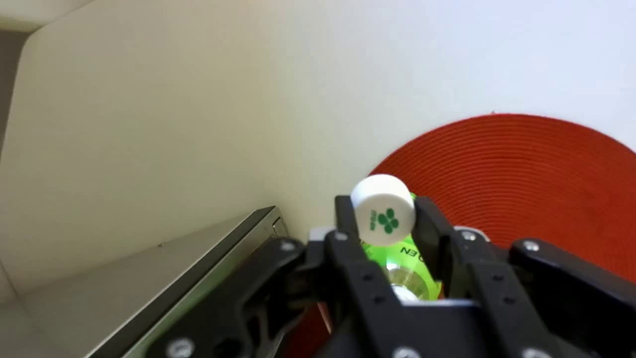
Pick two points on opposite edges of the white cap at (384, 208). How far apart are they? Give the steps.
True span ≈ 3.3 cm
Opposite edges: (377, 174), (392, 245)
Span in the image = √((392 − 377)² + (245 − 174)²) = 73 px
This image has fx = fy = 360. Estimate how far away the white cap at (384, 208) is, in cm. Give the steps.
Depth = focal length × true span ÷ span in the image = 360 × 3.3 ÷ 73 = 16.3 cm
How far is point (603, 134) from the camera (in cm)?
35.9
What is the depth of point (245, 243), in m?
0.335
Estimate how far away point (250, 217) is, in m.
0.410
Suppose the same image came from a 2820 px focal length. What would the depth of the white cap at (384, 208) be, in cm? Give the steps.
Depth = focal length × true span ÷ span in the image = 2820 × 3.3 ÷ 73 = 127.5 cm
